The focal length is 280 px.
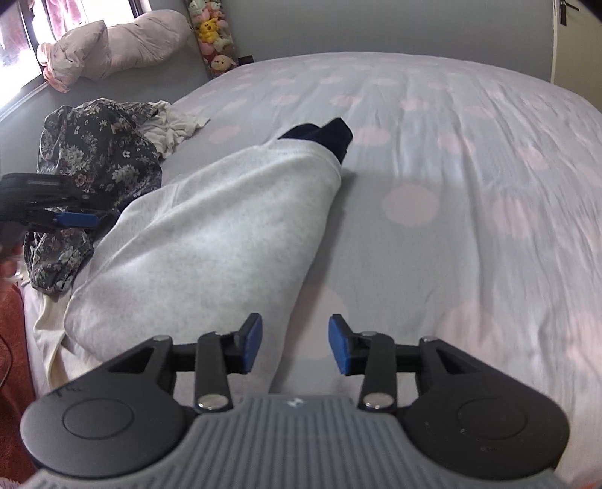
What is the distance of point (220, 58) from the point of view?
5.855 feet

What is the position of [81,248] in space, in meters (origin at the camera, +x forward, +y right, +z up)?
(0.345, -0.338, 0.004)

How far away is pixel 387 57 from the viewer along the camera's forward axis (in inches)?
33.66

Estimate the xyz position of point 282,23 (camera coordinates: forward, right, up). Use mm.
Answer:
(1569, -109, 1684)

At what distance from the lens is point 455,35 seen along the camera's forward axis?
1172mm

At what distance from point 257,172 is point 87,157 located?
0.36 m

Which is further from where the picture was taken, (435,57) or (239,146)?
(435,57)

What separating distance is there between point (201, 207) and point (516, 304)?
30.4cm

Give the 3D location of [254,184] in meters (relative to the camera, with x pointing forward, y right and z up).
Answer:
(0.248, -0.039, 0.061)

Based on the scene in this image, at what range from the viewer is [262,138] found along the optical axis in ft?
1.59

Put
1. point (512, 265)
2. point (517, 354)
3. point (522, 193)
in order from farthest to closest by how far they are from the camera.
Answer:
point (522, 193) > point (512, 265) > point (517, 354)

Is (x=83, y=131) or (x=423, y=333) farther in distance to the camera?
(x=83, y=131)

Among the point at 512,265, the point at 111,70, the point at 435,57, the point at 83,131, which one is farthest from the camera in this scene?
the point at 111,70

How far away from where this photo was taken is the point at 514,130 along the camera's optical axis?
0.39 m

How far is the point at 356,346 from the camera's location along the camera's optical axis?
0.292 ft

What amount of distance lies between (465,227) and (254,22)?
2.26m

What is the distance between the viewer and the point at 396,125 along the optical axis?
0.44 metres

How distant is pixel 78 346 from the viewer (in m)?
0.26

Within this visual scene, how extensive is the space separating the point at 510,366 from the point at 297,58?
1285 mm

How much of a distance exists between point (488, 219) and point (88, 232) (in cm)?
58.7

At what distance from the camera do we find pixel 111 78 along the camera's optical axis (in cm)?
118.9

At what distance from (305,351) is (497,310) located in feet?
0.58

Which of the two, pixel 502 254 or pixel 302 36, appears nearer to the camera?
pixel 502 254
